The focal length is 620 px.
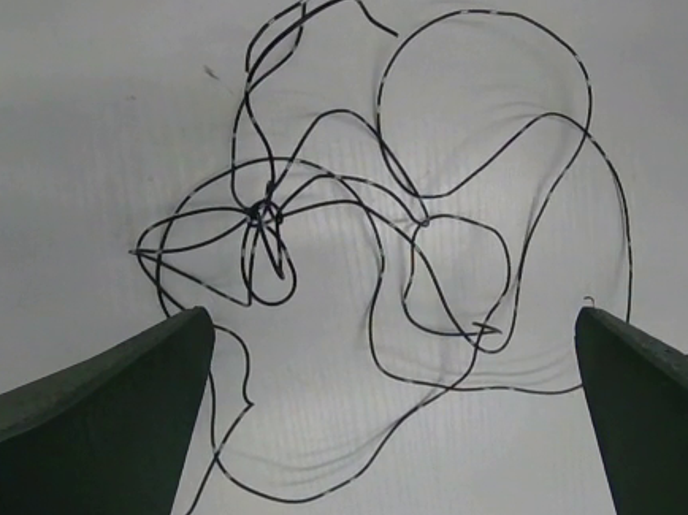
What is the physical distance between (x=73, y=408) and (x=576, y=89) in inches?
10.93

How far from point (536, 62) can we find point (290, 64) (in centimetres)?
11.8

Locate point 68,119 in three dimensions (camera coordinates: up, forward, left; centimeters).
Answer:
(5.6, 25.9, 11.2)

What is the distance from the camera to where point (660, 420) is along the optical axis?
0.10 metres

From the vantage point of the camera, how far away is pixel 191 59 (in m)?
0.27

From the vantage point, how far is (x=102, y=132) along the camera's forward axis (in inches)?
10.31

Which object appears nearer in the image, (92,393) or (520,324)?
(92,393)

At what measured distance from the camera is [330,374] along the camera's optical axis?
290 mm

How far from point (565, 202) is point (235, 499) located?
21.2 centimetres

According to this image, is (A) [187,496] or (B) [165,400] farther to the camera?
(A) [187,496]

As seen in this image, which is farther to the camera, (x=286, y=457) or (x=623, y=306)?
(x=623, y=306)

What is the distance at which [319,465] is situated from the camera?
0.29 m

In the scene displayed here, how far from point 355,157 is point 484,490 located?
7.05 inches

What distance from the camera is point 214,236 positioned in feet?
0.90

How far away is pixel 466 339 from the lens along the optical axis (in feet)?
0.99

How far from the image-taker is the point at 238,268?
0.910ft

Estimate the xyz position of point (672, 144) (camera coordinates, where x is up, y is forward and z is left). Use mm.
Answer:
(59, 312, -170)

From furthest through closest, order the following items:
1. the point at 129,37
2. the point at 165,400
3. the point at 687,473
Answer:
the point at 129,37 > the point at 165,400 > the point at 687,473

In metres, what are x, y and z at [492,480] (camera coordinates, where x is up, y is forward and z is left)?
(-0.114, 0.312, -0.074)

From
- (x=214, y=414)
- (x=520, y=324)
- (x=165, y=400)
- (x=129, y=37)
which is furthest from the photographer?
(x=520, y=324)

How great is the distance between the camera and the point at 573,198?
0.30 meters

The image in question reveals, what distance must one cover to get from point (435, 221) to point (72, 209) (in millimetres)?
157

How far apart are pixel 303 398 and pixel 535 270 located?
129 mm
